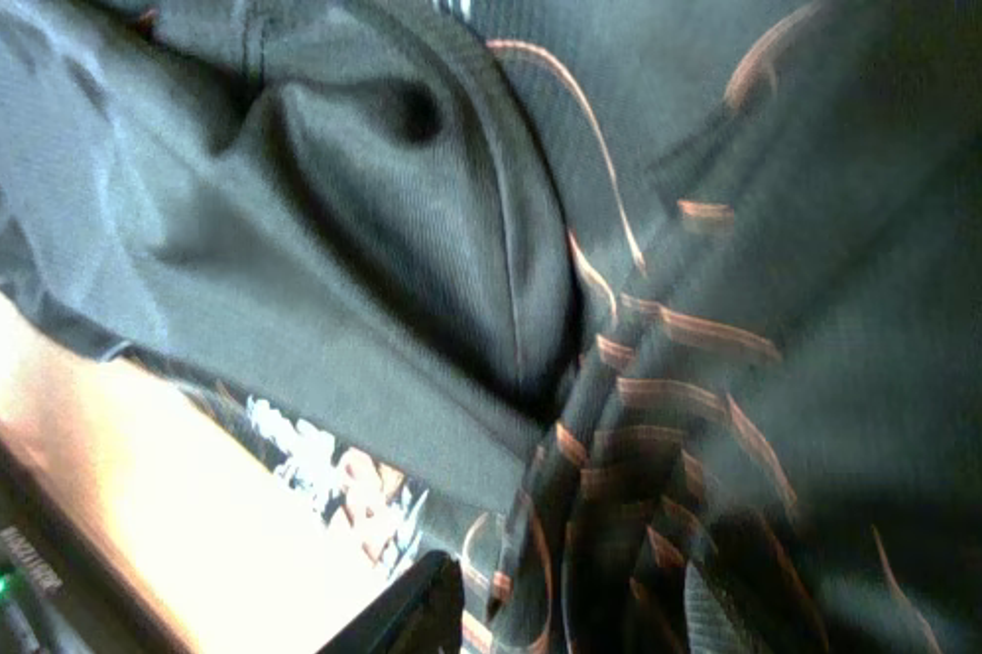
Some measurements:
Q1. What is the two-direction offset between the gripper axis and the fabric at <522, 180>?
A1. 0.7 cm to the left; 5.6 cm up

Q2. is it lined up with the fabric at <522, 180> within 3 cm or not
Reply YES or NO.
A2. NO

